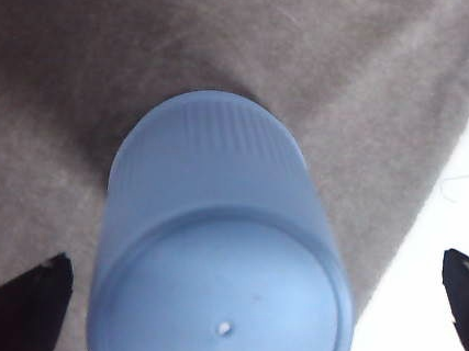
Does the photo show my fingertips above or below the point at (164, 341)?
above
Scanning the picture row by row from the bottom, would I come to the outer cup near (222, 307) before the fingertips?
yes
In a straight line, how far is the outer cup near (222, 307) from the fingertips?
2.2 cm
